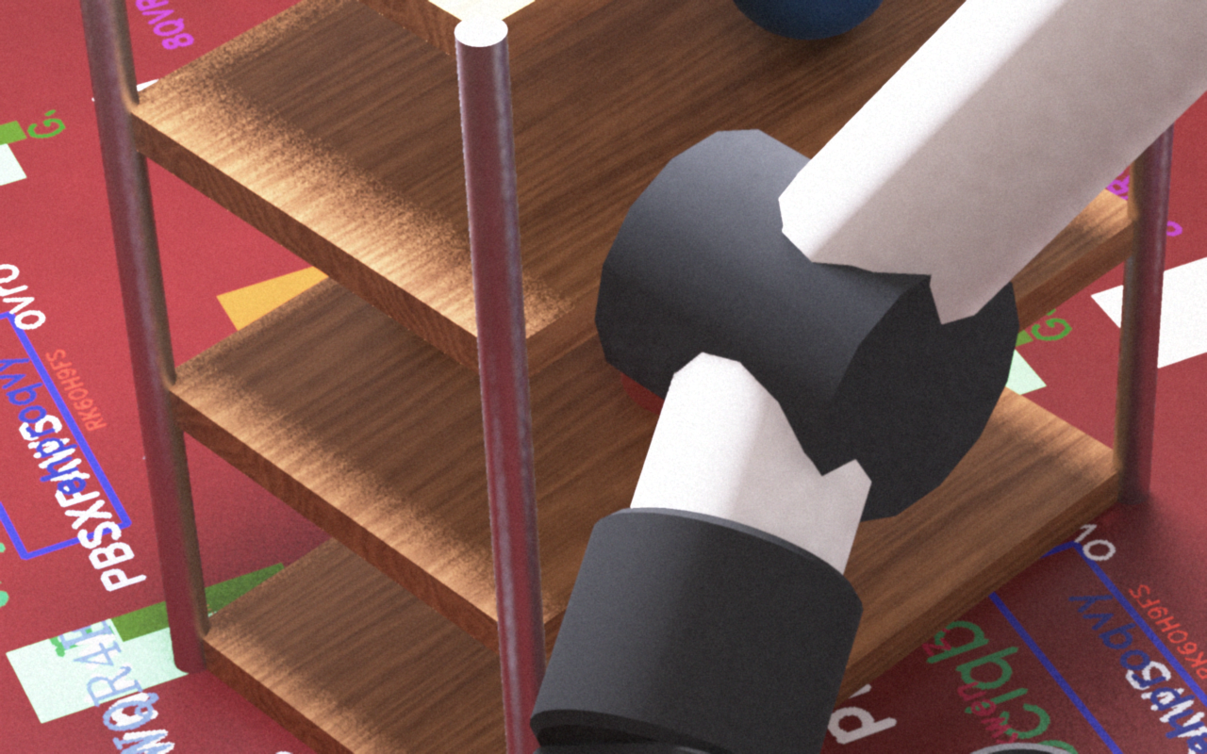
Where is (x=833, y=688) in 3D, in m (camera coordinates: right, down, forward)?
(0.059, 0.080, 1.056)

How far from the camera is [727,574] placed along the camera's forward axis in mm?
1038

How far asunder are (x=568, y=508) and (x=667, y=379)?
15.71 inches

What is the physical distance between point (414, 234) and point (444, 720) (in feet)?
0.858

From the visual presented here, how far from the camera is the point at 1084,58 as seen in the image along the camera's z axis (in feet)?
3.334

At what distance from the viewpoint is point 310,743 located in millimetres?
1605

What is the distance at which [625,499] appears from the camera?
58.72 inches

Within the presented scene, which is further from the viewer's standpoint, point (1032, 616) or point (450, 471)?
point (1032, 616)

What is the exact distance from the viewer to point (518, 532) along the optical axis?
139.4 cm

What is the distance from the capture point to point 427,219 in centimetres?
141.1

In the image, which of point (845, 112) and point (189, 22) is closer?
point (845, 112)

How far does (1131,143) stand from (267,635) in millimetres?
674

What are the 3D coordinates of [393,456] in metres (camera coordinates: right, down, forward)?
(-0.078, 0.029, 1.515)

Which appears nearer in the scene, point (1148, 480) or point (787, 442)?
point (787, 442)

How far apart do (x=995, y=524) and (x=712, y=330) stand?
0.614 metres

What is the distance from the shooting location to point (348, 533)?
1.497m

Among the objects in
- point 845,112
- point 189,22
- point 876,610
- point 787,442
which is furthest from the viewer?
point 189,22

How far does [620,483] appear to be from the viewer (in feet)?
4.916

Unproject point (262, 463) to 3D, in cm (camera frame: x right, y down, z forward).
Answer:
(-12.6, 3.2, 152.0)

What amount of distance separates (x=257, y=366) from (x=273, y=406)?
2.5cm

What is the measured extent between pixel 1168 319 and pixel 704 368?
0.750 m

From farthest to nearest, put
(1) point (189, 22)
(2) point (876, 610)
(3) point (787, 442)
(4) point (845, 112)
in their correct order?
1. (1) point (189, 22)
2. (2) point (876, 610)
3. (4) point (845, 112)
4. (3) point (787, 442)

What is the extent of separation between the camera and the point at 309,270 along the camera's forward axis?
1.839 m
